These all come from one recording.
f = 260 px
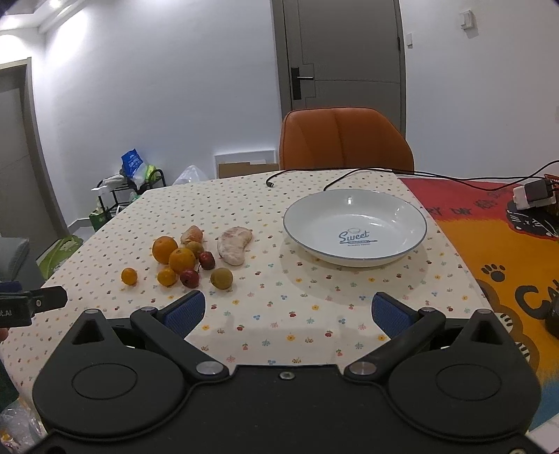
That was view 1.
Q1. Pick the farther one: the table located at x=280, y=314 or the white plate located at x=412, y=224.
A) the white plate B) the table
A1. A

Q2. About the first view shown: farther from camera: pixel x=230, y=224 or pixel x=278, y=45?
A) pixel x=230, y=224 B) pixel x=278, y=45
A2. B

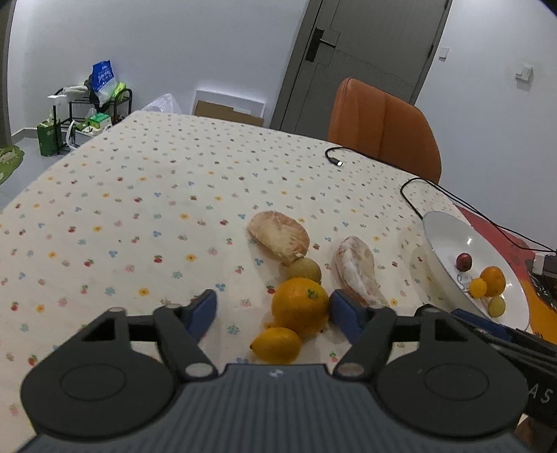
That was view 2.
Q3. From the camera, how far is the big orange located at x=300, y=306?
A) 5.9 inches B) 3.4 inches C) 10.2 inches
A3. A

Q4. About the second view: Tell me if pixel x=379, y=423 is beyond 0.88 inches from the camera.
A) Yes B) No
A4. A

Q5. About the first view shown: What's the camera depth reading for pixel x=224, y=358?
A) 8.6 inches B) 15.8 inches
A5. A

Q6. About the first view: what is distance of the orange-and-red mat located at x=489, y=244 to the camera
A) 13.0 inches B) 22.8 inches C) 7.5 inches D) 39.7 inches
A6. A

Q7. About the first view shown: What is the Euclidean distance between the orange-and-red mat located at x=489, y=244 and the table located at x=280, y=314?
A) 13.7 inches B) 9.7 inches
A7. A

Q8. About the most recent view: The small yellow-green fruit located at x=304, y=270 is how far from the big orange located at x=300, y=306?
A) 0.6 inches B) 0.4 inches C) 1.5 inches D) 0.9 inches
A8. C

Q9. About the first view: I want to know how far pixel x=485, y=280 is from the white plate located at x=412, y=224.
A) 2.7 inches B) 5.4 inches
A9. B

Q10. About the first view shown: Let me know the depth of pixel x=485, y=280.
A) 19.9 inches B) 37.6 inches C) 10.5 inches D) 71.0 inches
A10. C

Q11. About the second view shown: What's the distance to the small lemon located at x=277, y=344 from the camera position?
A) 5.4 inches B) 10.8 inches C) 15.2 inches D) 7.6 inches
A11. A

